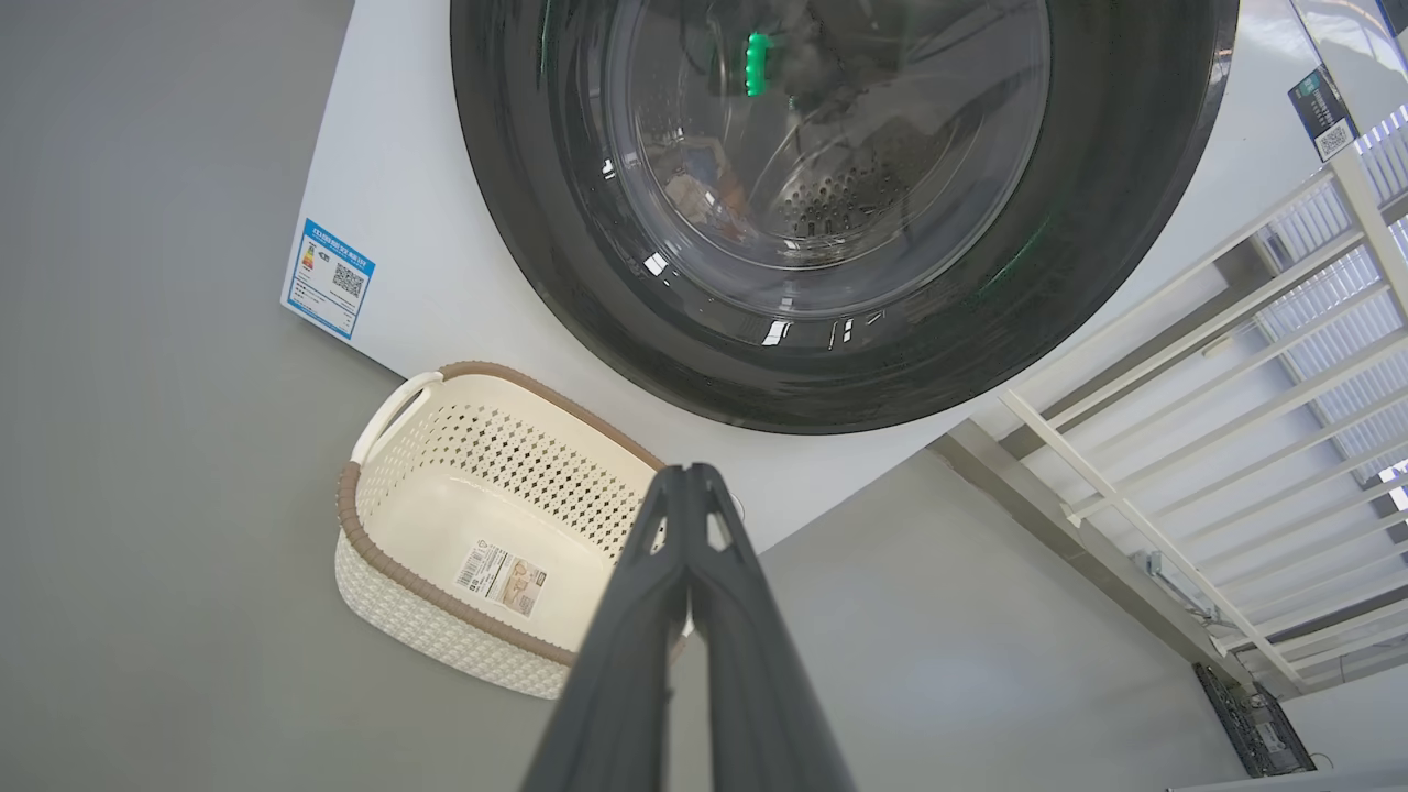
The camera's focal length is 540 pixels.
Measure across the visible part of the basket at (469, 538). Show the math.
Physical span ~ 22.6 cm
Edges: (420, 650), (539, 384)
Span in pixels = sqrt((539 - 420)**2 + (650 - 384)**2) = 291 px
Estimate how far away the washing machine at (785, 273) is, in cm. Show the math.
Physical span ~ 73.0 cm
Edges: (286, 273), (1175, 273)
Span in pixels = 1175 - 286 = 889 px
Distance from the camera = focal length * physical span / span in pixels = 540 * 73.0 / 889 = 44.3 cm
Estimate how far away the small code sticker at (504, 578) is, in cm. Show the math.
Physical span ~ 7.3 cm
Edges: (465, 561), (539, 593)
Span in pixels = sqrt((539 - 465)**2 + (593 - 561)**2) = 81 px
Distance from the camera = focal length * physical span / span in pixels = 540 * 7.3 / 81 = 48.7 cm
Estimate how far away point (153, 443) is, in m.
0.39
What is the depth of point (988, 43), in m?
0.31
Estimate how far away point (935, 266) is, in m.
0.39
